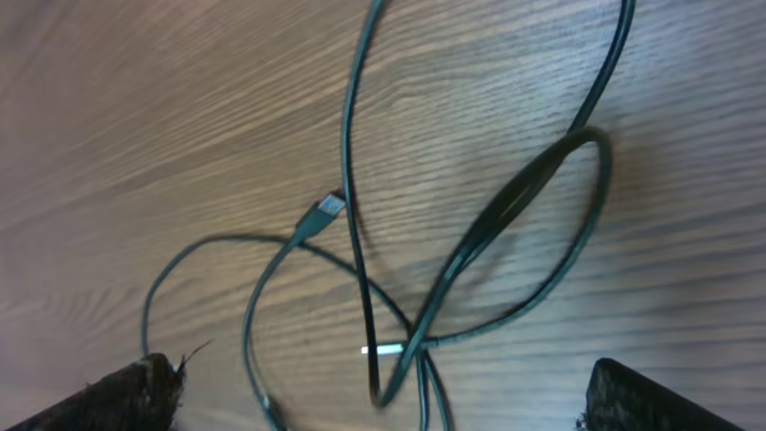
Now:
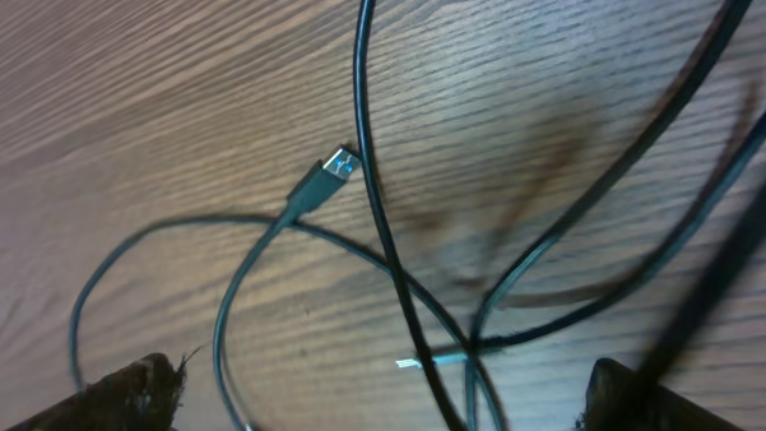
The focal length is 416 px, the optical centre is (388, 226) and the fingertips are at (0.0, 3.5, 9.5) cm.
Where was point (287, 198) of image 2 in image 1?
[296, 226]
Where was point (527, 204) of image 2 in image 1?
[458, 240]
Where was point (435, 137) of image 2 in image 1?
[397, 188]
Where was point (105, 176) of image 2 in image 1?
[173, 201]
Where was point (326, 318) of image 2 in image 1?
[323, 316]
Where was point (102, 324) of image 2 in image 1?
[165, 312]
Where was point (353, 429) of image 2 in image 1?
[341, 403]
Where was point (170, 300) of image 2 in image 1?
[214, 296]
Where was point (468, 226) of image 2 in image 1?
[419, 253]
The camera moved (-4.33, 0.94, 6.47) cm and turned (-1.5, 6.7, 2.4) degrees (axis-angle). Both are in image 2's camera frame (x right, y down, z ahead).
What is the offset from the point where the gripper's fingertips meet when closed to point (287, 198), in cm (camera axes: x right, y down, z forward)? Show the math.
In image 1: (296, 226)
Lens distortion: small
Without the rotation = (296, 226) rotated by (1.5, -6.7, -2.4) degrees = (243, 220)
Parallax in x = 243 - 287 = -44 px
Pixels from centre = 243 - 388 = -145 px
Depth = (focal length * move right - pixels from centre * move ahead) / parallax = (416 * (-4.33) - (-145) * 6.47) / (-44) = (-1801.28 - (-938.15)) / (-44) = -863.13 / (-44) = 19.6 cm
Right of the camera = (x - centre x) * depth / focal length = (287 - 388) * 19.6 / 416 = -4.8 cm
Down from the camera = (y - centre y) * depth / focal length = (198 - 226) * 19.6 / 416 = -1.3 cm
From the fingertips = (right, down, depth) - fingertips = (-4.8, -1.3, 19.6) - (0.0, 3.5, 9.5) = (-4.8, -4.8, 10.1) cm
Between the fingers? no
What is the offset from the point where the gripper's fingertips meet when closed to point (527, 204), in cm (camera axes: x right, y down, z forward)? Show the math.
In image 1: (458, 240)
Lens distortion: small
Without the rotation = (458, 240) rotated by (1.5, -6.7, -2.4) degrees = (409, 227)
Parallax in x = 409 - 527 = -118 px
Pixels from centre = 409 - 388 = 21 px
Depth = (focal length * move right - pixels from centre * move ahead) / parallax = (416 * (-4.33) - 21 * 6.47) / (-118) = (-1801.28 - 135.87) / (-118) = -1937.15 / (-118) = 16.4 cm
Right of the camera = (x - centre x) * depth / focal length = (527 - 388) * 16.4 / 416 = 5.5 cm
Down from the camera = (y - centre y) * depth / focal length = (204 - 226) * 16.4 / 416 = -0.9 cm
From the fingertips = (right, down, depth) - fingertips = (5.5, -0.9, 16.4) - (0.0, 3.5, 9.5) = (5.5, -4.4, 6.9) cm
Between the fingers? no
